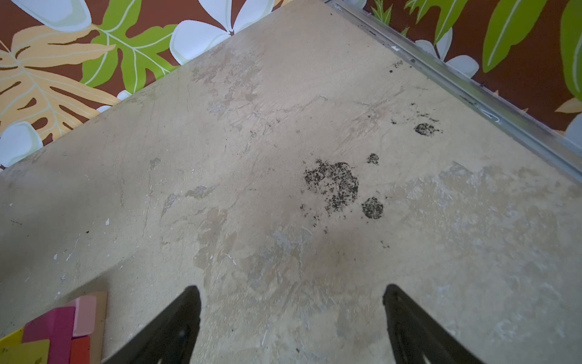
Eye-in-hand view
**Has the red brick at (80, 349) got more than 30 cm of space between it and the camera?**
No

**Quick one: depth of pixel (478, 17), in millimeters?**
I'd estimate 235 mm.

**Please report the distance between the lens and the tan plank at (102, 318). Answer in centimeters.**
Estimated at 19.8 cm.

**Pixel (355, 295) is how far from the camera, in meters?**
I'd say 0.161 m.

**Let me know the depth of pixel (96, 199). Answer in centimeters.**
Depth: 27.4 cm.

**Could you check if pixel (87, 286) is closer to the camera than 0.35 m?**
Yes

